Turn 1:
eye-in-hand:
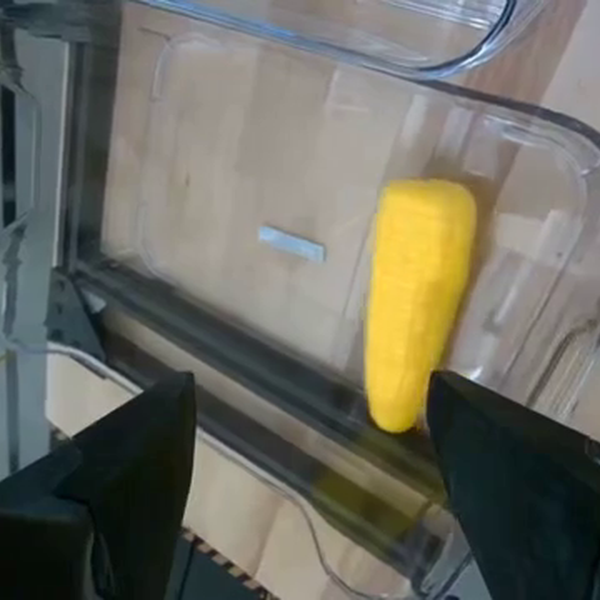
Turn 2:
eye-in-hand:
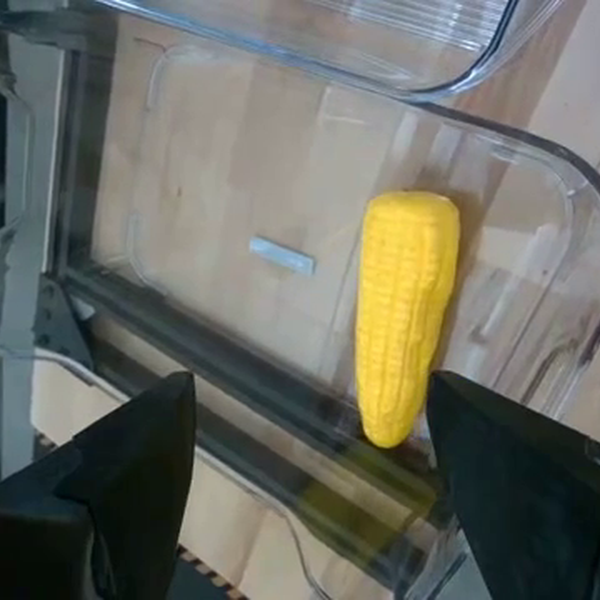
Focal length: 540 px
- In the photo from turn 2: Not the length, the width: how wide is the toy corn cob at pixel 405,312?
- 3.9 centimetres
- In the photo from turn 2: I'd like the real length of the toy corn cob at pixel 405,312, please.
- 12.1 centimetres
